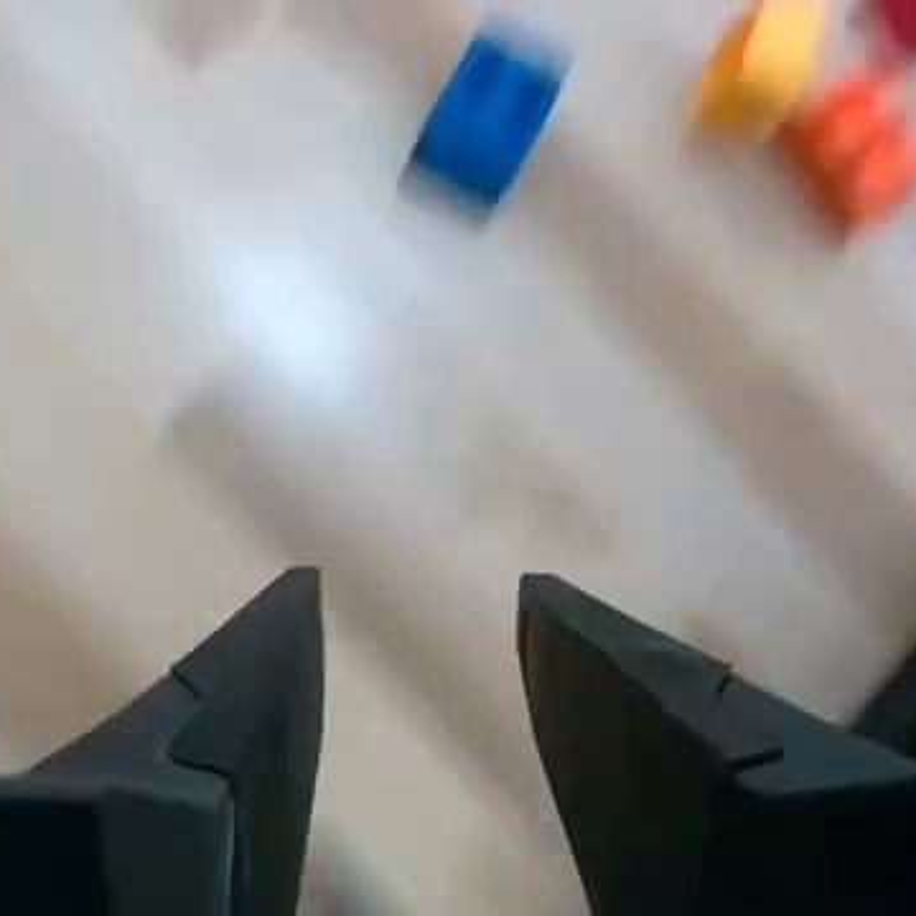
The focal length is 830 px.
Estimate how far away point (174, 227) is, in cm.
25.0
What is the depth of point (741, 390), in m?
0.273
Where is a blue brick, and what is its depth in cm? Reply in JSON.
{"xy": [497, 103], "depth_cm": 24.6}
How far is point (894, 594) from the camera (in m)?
0.273
